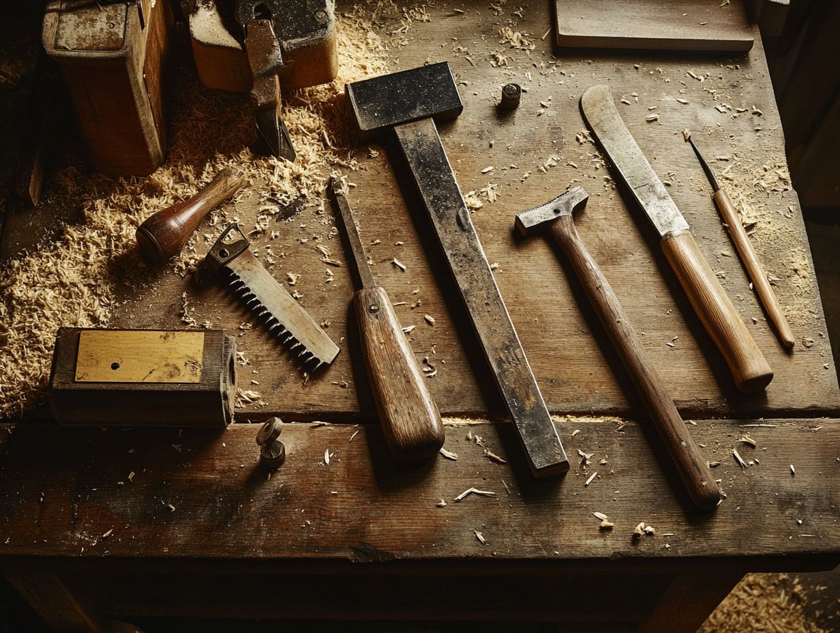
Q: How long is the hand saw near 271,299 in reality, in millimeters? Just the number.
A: 154
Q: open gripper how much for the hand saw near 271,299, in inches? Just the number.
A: 1.5
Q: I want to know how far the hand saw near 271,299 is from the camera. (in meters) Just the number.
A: 0.964
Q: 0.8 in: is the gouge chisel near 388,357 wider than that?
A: Yes.
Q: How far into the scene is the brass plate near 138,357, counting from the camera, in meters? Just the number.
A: 0.877
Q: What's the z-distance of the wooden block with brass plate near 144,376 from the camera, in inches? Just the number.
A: 34.2
